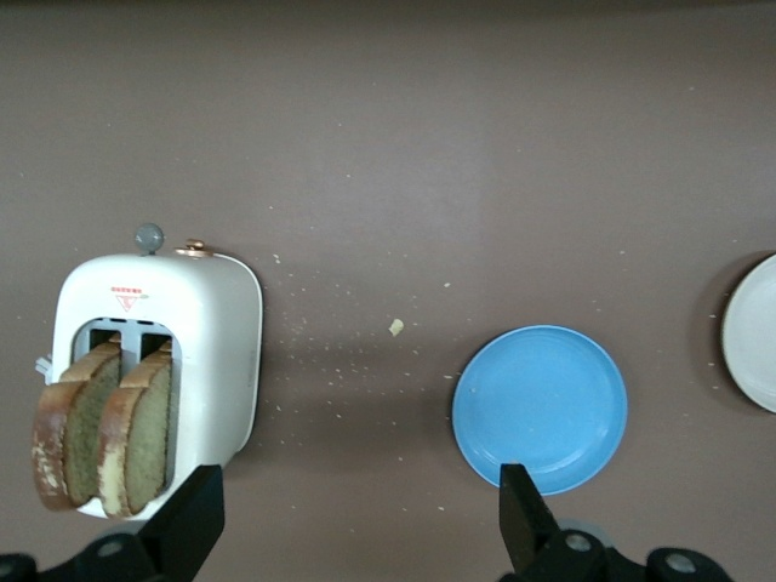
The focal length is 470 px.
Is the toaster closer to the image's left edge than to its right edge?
yes
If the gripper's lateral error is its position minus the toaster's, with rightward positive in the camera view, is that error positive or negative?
positive
